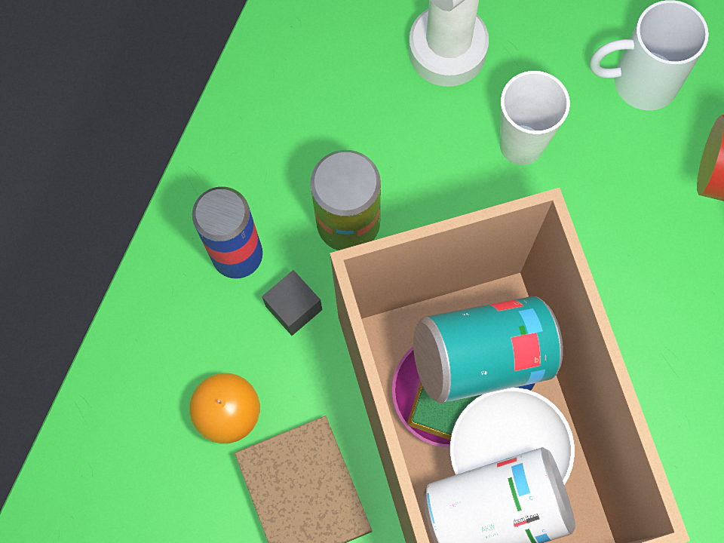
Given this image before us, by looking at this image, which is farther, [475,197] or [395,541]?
[475,197]

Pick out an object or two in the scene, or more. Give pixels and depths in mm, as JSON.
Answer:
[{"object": "mug", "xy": [664, 40], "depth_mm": 1174}]

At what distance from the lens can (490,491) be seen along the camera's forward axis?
90.3 centimetres

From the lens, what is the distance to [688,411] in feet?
3.60

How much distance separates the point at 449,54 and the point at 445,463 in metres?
0.42

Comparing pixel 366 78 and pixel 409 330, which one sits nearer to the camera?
pixel 409 330

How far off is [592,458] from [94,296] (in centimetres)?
107.5

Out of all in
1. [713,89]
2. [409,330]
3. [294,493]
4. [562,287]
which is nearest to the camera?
[562,287]

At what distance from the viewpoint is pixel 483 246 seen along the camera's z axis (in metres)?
1.00

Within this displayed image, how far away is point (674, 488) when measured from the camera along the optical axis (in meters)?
1.08

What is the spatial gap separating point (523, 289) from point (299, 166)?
268 millimetres

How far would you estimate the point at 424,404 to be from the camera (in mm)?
1022

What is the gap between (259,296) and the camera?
1136 mm

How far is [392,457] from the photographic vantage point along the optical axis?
2.857ft

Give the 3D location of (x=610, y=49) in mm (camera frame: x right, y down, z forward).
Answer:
(248, -222, 1113)

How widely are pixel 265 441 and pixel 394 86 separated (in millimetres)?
407

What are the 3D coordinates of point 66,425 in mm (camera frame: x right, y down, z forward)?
(-292, 153, 1102)

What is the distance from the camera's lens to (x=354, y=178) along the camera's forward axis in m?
1.04
